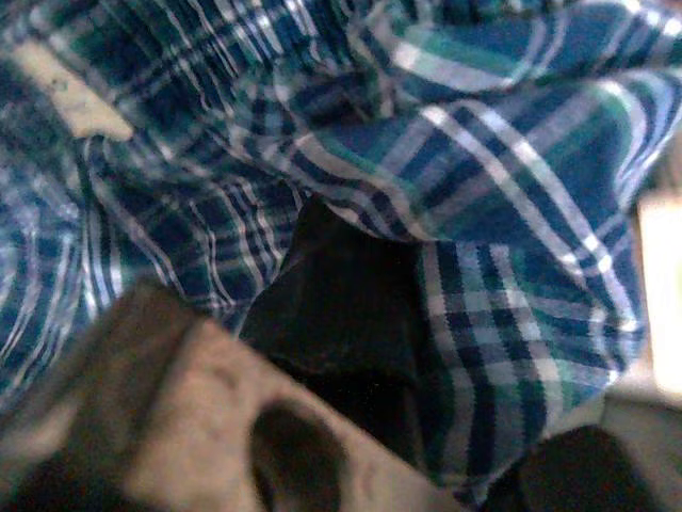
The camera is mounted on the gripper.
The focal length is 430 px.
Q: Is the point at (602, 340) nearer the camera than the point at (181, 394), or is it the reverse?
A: the point at (181, 394)
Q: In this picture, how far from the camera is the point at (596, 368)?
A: ~8 cm
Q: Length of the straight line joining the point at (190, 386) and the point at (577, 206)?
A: ~6 cm
